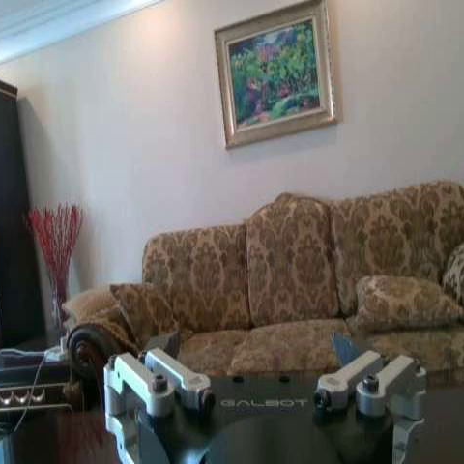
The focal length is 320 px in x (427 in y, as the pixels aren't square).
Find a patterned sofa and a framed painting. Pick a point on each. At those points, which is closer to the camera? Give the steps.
Patterned sofa: pixel (311, 281), depth ≈ 187.2 cm
Framed painting: pixel (275, 70), depth ≈ 220.5 cm
Comparison: 187.2 < 220.5
Answer: patterned sofa
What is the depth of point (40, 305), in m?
2.703
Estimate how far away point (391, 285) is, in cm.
150.8
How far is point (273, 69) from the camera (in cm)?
220.8
